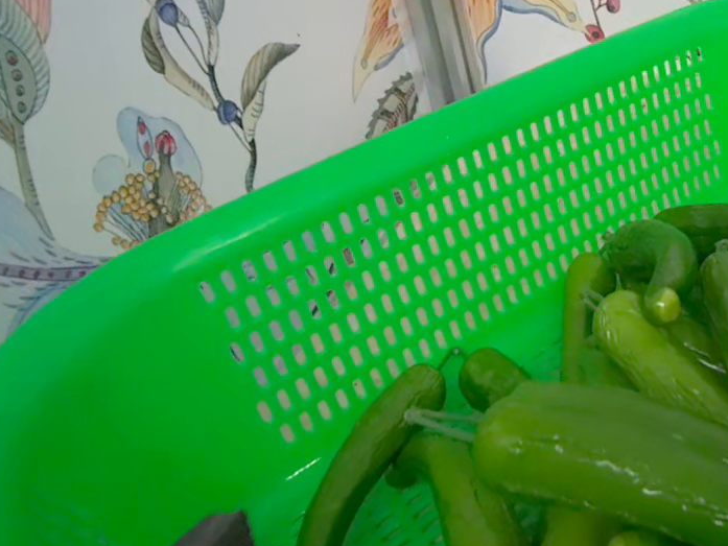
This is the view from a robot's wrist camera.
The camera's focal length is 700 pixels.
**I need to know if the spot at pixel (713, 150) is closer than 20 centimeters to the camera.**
no

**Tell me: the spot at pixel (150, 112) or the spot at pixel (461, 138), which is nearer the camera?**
spot at pixel (461, 138)

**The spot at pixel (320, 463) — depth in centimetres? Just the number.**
30.1

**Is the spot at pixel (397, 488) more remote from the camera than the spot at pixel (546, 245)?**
no

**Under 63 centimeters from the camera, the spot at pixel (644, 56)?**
yes

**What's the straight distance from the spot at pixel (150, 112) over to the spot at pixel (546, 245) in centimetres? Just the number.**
19.9

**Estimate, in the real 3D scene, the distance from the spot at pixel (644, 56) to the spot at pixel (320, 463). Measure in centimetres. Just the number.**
21.3

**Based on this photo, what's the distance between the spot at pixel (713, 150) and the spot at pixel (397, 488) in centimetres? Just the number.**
21.4

